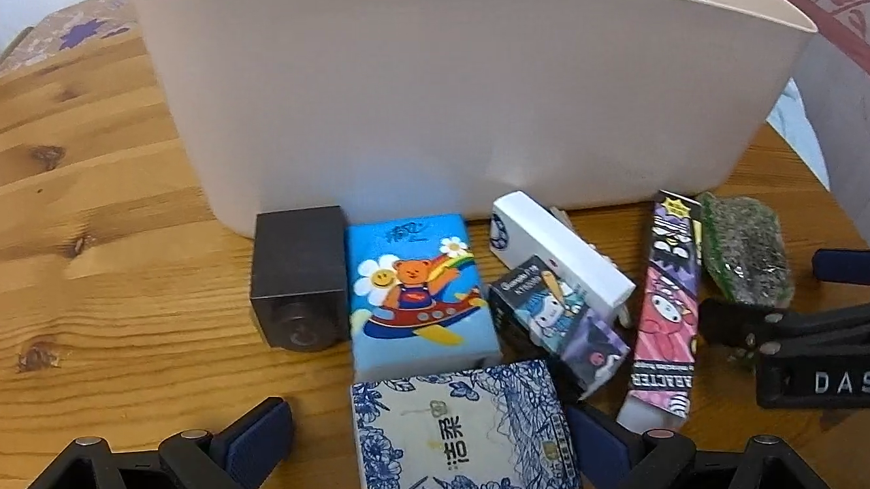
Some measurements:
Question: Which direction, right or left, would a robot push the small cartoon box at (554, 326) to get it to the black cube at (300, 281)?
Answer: left

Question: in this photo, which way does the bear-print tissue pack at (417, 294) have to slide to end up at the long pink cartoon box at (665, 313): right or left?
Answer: right

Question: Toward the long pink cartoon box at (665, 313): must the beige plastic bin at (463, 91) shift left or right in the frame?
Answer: right

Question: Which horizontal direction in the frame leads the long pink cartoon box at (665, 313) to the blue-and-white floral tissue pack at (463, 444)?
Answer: left

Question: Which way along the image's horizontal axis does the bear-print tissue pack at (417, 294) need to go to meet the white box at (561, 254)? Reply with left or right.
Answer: right

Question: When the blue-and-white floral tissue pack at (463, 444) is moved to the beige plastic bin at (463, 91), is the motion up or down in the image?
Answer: up

